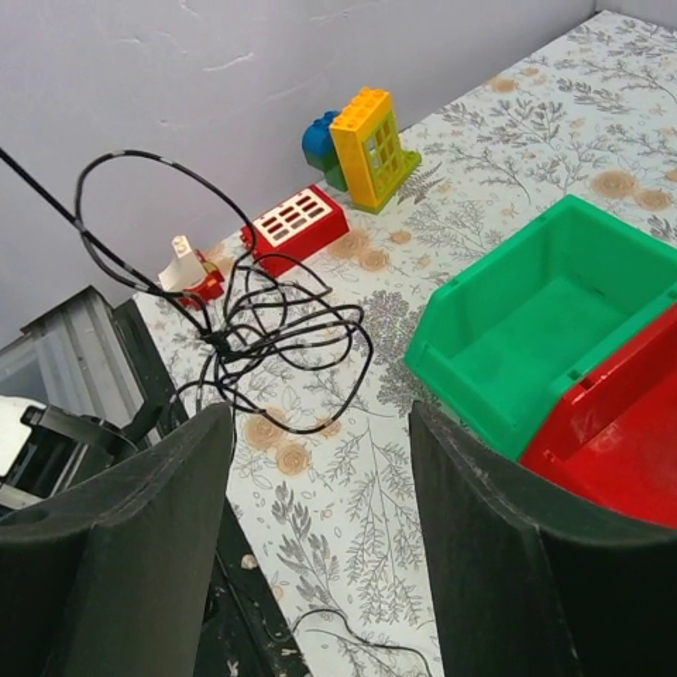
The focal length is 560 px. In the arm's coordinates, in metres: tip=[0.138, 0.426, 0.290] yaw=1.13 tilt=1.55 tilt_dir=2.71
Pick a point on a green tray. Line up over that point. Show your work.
Green tray: at (529, 318)
Spot straight below the gripper: (441, 631)
Offset right in the picture ≈ 0.104 m
Offset up in the picture ≈ 0.234 m
Picture right, in the arm's axes = (cos(yaw), sin(yaw)) = (cos(1.13), sin(1.13)) = (0.427, 0.904)
Picture up, in the arm's axes = (-sin(yaw), cos(yaw)) = (-0.904, 0.427)
Move = offset right × picture right + offset up × picture up = 0.104 × (0.427, 0.904) + 0.234 × (-0.904, 0.427) = (-0.167, 0.194) m
Target = tip + move = (0.138, 0.426) + (-0.167, 0.194) = (-0.029, 0.620) m
Length of the move = √((-0.167)² + 0.194²) = 0.256 m
Already lined up (within 0.02 m)? 0.256 ≥ 0.02, so no
